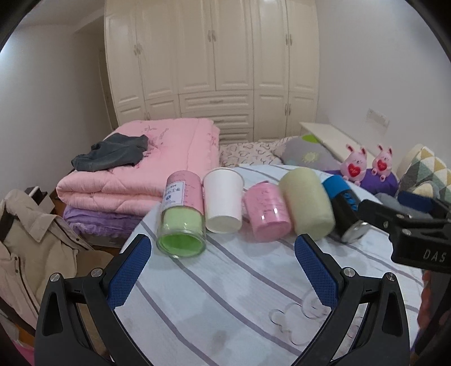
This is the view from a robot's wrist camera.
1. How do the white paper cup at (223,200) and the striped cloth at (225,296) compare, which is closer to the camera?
the striped cloth
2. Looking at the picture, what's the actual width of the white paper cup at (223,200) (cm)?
5.7 cm
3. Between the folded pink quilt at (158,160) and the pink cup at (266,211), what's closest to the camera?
the pink cup
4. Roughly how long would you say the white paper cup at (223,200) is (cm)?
10.4 cm
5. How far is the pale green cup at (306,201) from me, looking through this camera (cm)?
22.8 cm
